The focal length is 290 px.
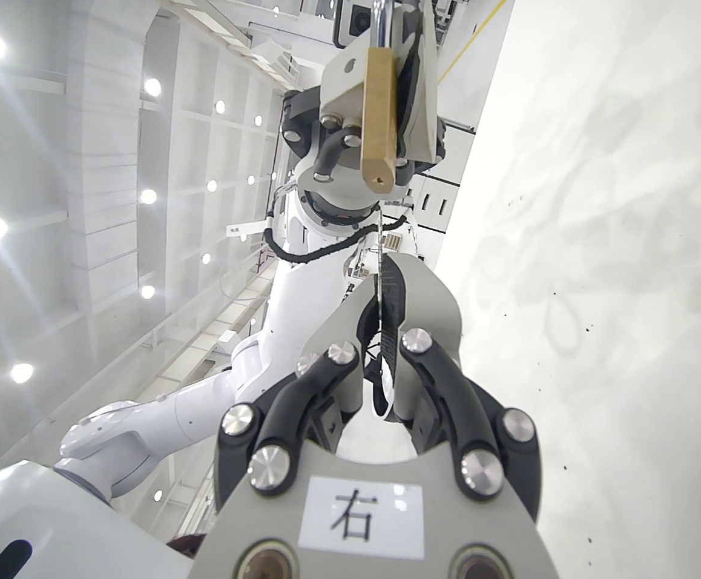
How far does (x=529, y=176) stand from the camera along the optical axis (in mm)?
288

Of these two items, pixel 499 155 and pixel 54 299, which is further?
pixel 54 299

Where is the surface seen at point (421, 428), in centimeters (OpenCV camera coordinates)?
(2.1, 4.0, 8.4)

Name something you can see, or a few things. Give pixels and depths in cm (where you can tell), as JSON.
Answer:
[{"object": "key", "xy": [381, 278]}, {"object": "lock", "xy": [379, 117], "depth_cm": 8.8}]

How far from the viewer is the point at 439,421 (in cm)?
7.3

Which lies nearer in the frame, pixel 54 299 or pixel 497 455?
pixel 497 455

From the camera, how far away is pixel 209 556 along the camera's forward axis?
50 mm

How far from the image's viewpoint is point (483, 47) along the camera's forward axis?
108.52 inches

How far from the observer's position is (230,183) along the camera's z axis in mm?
5253

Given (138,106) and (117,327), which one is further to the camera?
(117,327)

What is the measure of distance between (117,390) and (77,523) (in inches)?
197.32

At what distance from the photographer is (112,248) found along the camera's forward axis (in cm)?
348.6

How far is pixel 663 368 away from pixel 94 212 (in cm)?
434.9

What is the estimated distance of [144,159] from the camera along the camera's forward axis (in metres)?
3.56

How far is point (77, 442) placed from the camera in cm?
43.8

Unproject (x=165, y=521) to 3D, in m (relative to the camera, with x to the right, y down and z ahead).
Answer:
(-3.023, 3.799, 4.736)

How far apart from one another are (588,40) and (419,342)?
33.5 centimetres

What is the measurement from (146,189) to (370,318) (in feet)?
15.30
